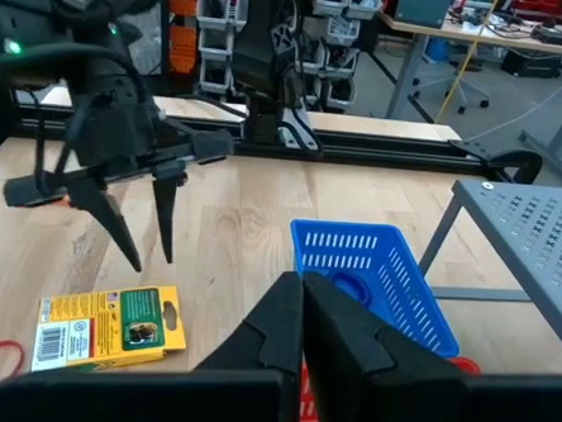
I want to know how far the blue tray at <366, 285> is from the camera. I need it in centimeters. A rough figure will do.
~42 centimeters
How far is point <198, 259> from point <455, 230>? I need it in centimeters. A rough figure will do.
~33 centimeters
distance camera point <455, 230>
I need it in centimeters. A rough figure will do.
~54 centimeters
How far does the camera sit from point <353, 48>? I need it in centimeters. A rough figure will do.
~207 centimeters
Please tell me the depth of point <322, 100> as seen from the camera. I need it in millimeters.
~2219 millimeters
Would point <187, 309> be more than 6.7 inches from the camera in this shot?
yes
